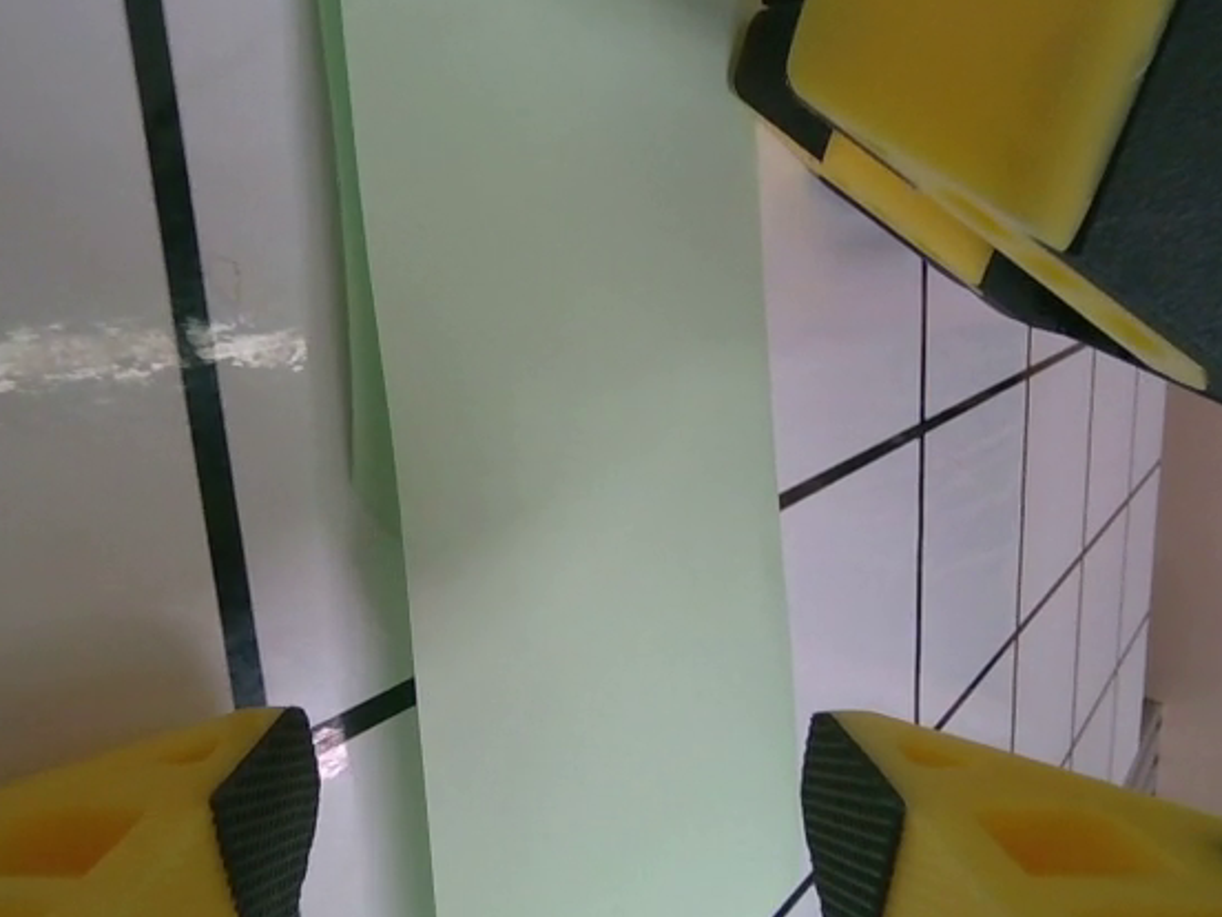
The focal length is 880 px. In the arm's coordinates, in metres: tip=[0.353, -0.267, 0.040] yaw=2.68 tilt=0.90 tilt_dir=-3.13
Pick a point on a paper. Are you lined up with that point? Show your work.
Paper: pixel (574, 448)
Where the gripper would land, going straight down: (388, 680)
Error right in the picture ~ 0.035 m
Error up in the picture ~ 0.028 m
Picture right, in the arm's axes = (cos(yaw), sin(yaw)) = (cos(2.68), sin(2.68)) = (-0.895, 0.445)
Picture up, in the arm's axes = (-sin(yaw), cos(yaw)) = (-0.445, -0.895)
Move = error right * picture right + error up * picture up = 0.035 * (-0.895, 0.445) + 0.028 * (-0.445, -0.895) = (-0.044, -0.009) m
Goal = tip + move = (0.353, -0.267) + (-0.044, -0.009) = (0.309, -0.276) m
Length of the move = sqrt((-0.044)**2 + (-0.009)**2) = 0.045 m
Lined up (within 0.02 m)? 0.045 >= 0.02, so no
